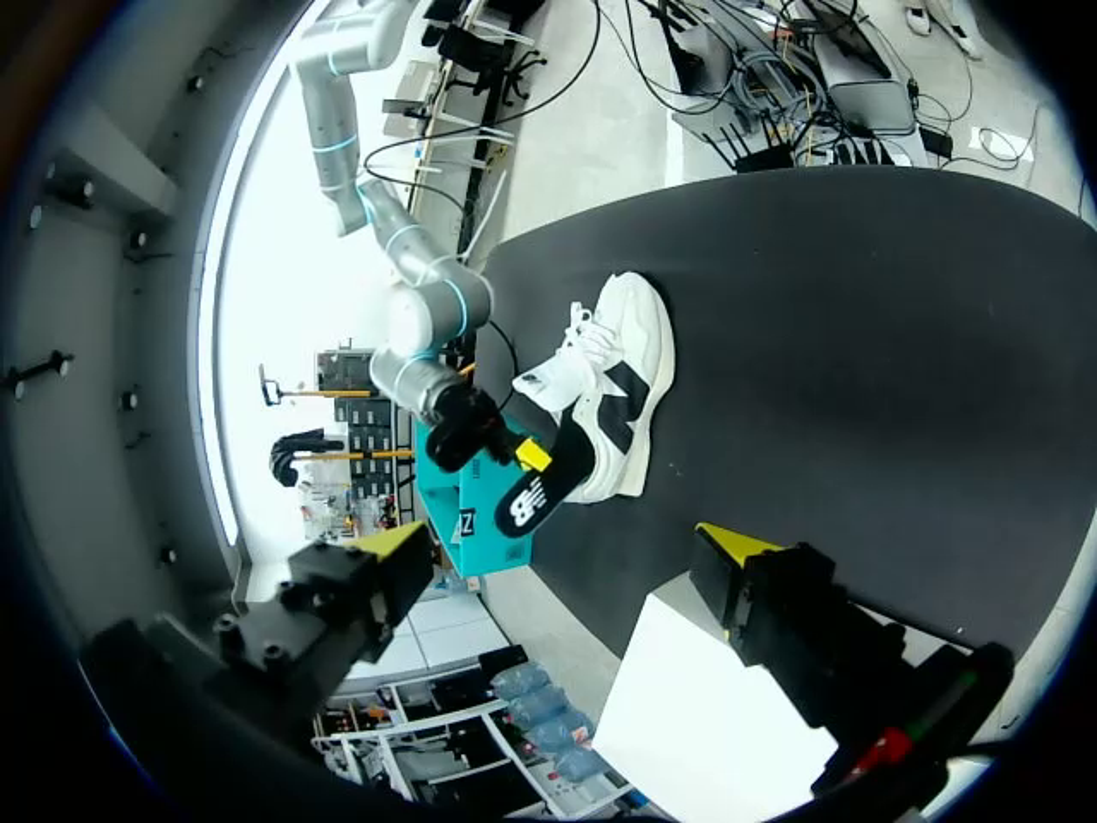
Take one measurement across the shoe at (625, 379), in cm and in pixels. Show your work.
Physical span ≈ 27.0 cm
Opposite edges: (601, 501), (646, 281)
Span in pixels = √((646 - 601)² + (501 - 281)²) = 225 px
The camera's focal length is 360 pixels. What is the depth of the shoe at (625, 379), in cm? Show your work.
Depth = focal length × physical span / span in pixels = 360 × 27.0 / 225 = 43.2 cm
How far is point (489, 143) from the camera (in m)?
3.004
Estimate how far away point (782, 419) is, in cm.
29.7
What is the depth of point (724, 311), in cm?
34.8
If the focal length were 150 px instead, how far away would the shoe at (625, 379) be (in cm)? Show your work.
Depth = focal length × physical span / span in pixels = 150 × 27.0 / 225 = 18.0 cm
